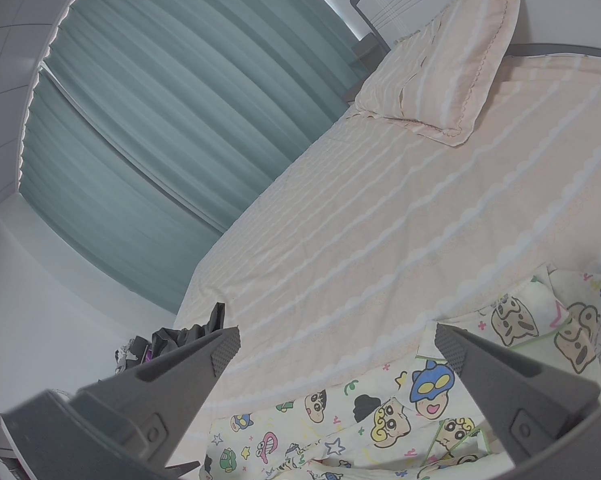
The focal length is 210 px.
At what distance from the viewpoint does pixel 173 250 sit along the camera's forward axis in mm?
1843

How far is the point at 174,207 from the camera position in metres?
1.620

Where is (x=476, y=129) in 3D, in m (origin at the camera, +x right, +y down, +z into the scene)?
(0.310, -0.198, 0.262)

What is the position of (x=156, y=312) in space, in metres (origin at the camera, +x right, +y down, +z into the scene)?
(-1.758, 0.876, 2.258)

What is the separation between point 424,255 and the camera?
238 mm

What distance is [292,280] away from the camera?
451 millimetres

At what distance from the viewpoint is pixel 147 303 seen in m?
2.241

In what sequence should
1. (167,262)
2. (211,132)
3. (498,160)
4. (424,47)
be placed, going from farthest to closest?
(167,262), (211,132), (424,47), (498,160)

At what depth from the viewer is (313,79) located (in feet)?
3.786

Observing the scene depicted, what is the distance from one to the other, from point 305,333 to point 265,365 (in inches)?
4.36

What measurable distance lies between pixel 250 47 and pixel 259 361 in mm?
1593

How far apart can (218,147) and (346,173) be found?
1190 mm

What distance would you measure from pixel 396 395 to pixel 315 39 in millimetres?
1661

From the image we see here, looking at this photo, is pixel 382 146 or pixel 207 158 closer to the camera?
pixel 382 146

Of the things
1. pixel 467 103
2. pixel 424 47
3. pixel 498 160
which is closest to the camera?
pixel 498 160

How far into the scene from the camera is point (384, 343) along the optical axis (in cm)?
21.8

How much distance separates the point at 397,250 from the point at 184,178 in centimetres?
166.9

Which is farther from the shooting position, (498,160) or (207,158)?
(207,158)

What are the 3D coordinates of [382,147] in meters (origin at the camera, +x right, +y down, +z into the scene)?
(0.205, -0.235, 0.473)

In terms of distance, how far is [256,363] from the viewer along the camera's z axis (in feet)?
1.247

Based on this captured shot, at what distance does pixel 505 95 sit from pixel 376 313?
19.05 inches

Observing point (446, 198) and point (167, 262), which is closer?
point (446, 198)

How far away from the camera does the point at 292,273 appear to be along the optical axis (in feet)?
1.532
